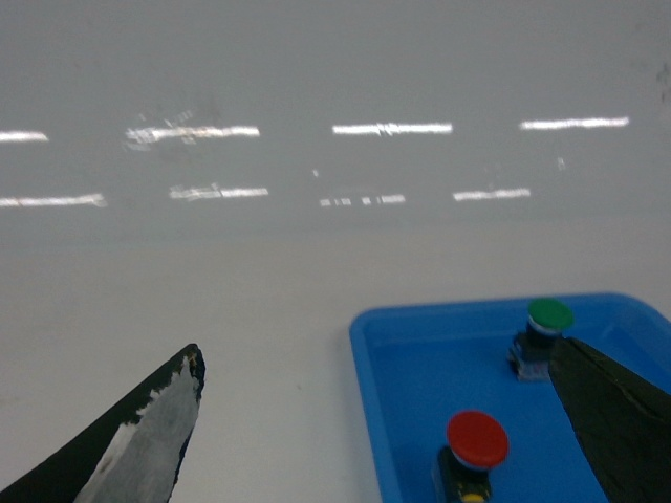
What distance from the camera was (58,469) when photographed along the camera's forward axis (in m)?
0.063

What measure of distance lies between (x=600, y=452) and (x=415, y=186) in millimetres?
568

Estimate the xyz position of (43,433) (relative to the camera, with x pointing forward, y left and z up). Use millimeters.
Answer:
(345, 246, -136)

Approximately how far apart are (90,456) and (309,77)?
1.882ft

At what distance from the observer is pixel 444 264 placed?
21.74 inches

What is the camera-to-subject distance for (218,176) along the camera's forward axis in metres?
0.581

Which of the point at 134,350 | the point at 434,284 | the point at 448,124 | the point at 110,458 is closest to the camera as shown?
the point at 110,458

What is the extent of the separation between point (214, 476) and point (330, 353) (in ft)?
0.491

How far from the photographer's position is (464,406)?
366 mm

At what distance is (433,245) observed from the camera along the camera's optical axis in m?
0.593

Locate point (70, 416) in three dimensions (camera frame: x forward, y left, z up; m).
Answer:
(0.358, 0.233, -0.127)

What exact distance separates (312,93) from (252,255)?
23.3 centimetres

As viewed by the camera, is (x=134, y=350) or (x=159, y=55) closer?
(x=134, y=350)

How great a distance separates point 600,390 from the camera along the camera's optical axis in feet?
0.279

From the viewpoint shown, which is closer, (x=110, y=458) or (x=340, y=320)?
(x=110, y=458)

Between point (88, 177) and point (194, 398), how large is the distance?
0.568 metres

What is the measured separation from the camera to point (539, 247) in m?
0.594

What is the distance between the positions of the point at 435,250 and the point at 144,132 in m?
0.416

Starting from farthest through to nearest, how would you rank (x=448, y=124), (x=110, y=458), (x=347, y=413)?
1. (x=448, y=124)
2. (x=347, y=413)
3. (x=110, y=458)

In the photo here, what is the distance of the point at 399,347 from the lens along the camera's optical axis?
42.4 centimetres

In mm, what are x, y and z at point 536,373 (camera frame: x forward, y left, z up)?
(382, -171, -97)

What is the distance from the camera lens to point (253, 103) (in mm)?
563

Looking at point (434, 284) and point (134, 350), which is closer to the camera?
point (134, 350)
